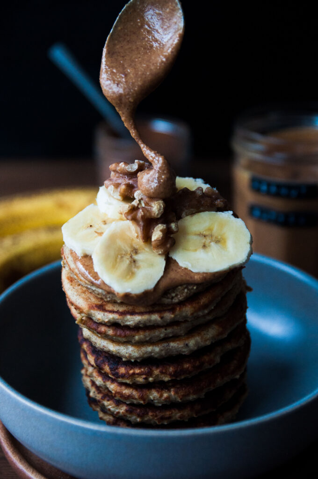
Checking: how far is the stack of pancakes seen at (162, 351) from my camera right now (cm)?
About 37.7 cm

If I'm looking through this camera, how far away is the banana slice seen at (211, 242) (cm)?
About 37.7 cm

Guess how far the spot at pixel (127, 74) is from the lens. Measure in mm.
About 371 mm

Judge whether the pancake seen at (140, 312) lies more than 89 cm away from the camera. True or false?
False

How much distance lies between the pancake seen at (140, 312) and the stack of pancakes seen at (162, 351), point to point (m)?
About 0.023 m

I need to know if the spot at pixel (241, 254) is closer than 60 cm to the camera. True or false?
True

